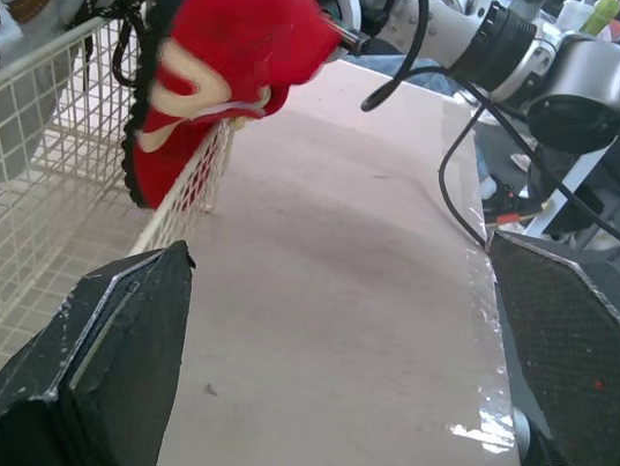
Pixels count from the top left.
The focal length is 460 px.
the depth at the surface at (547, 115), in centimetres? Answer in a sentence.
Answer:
Along the camera's viewing axis, the surface at (547, 115) is 34.0 cm out.
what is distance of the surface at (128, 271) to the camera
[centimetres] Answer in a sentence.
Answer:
The z-distance from the camera to the surface at (128, 271) is 7.6 cm.
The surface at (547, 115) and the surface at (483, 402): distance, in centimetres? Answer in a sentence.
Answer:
The surface at (547, 115) and the surface at (483, 402) sit about 21.2 cm from each other.
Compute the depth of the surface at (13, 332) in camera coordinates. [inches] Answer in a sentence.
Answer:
The surface at (13, 332) sits 9.3 in from the camera.
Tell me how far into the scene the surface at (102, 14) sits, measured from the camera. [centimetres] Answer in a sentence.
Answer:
Measured from the camera, the surface at (102, 14) is 22.2 cm away.
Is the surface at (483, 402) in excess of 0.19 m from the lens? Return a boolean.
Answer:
True
